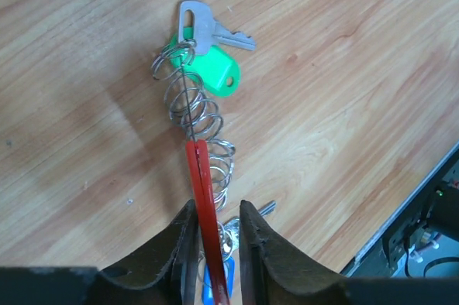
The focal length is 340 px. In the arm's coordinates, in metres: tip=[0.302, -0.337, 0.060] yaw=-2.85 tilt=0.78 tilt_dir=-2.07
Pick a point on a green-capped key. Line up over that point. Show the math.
Green-capped key: at (212, 65)
Going straight down, the gripper lands at: (167, 170)
Gap right in the picture ≈ 0.025 m
Gap up in the picture ≈ 0.056 m
Picture right, in the arm's axes = (cos(yaw), sin(yaw)) = (cos(-2.85), sin(-2.85)) = (-0.958, -0.287)
Picture up, in the arm's axes = (-sin(yaw), cos(yaw)) = (0.287, -0.958)
Move = gap right × picture right + gap up × picture up = 0.025 × (-0.958, -0.287) + 0.056 × (0.287, -0.958) = (-0.008, -0.061) m
Goal = tip + move = (0.302, -0.337) + (-0.008, -0.061) = (0.294, -0.398) m
Distance to move = √((-0.008)² + (-0.061)²) = 0.062 m
Lined up before the move (within 0.02 m)? 0.062 ≥ 0.02, so no
